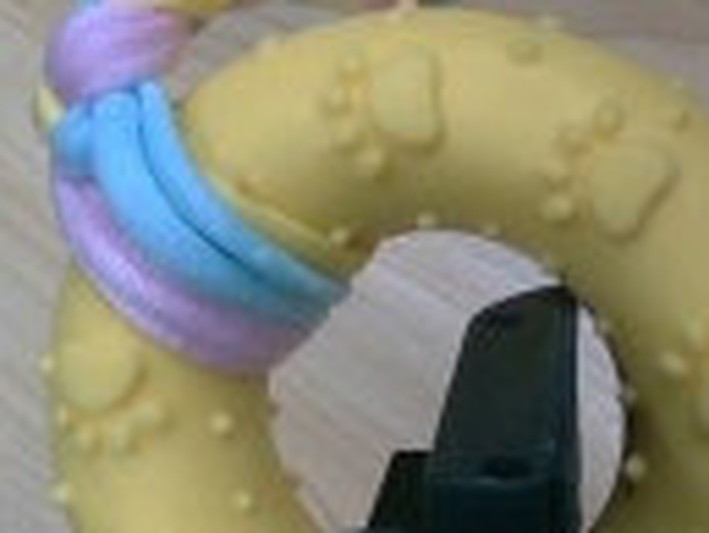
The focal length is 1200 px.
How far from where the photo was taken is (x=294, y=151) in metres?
0.097

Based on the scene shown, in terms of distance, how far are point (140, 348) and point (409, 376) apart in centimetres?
12.9

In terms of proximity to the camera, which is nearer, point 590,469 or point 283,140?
point 283,140

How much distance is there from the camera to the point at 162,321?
9.9 cm

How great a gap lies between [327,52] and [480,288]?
5.44 inches

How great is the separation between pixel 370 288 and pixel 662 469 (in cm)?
14.7

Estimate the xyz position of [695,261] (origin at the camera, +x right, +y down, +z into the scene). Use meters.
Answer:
(0.026, -0.001, 0.089)

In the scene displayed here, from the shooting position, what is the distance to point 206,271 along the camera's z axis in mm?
97

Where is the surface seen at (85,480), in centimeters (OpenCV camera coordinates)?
(-2.1, 1.8, 10.3)

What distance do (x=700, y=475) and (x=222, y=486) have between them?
39 mm

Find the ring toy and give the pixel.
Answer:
[552, 244]

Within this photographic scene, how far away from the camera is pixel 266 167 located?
9.7 centimetres

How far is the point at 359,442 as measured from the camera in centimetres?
22.3

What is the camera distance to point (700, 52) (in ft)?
0.797

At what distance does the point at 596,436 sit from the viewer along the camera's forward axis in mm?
216

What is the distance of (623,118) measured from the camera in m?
0.091
